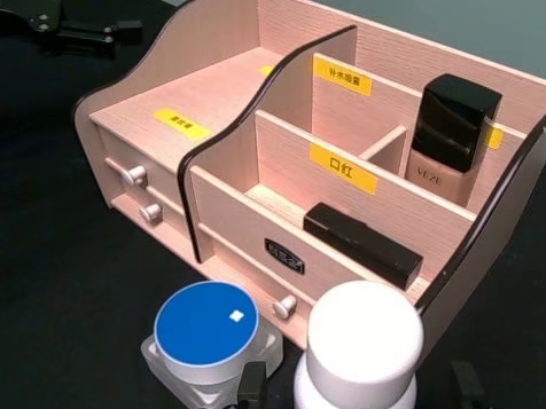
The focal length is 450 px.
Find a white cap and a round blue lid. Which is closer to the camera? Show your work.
White cap: at (366, 330), depth ≈ 13.9 cm
Round blue lid: at (208, 320), depth ≈ 23.7 cm
Compare the depths: 13.9 < 23.7
Closer to the camera: white cap
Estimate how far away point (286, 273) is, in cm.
26.6
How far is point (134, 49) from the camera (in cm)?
58.5
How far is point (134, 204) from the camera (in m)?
0.36
